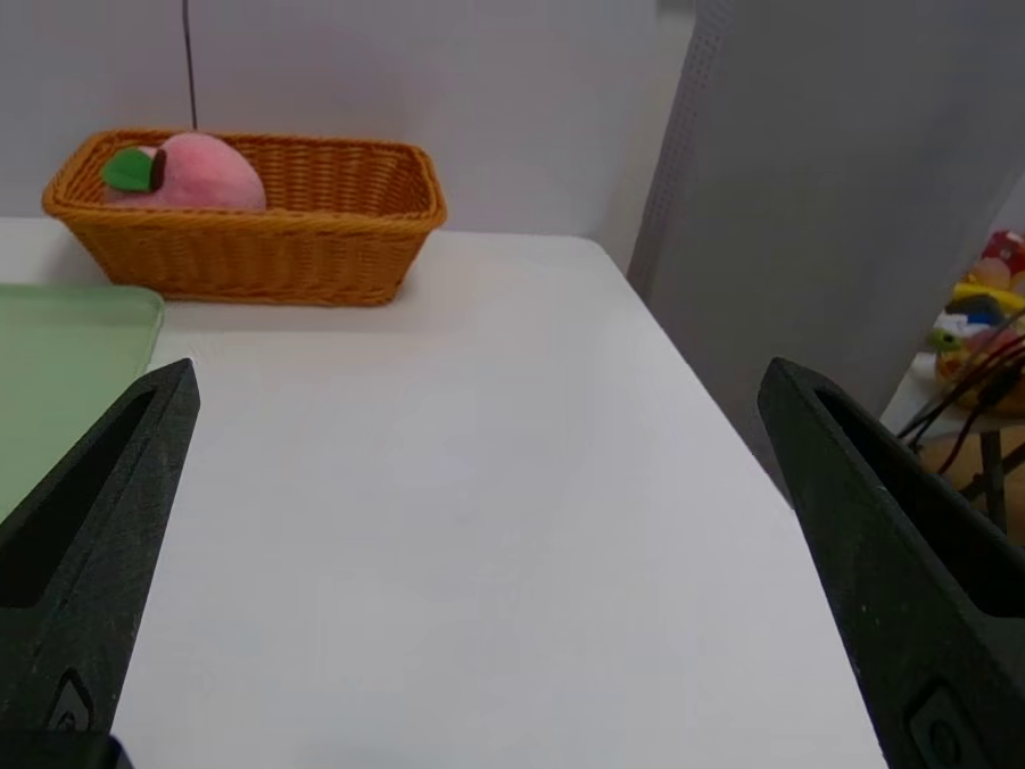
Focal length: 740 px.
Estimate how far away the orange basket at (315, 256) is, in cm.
51.0
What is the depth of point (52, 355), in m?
0.50
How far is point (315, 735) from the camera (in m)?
0.31
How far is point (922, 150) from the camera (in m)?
0.75
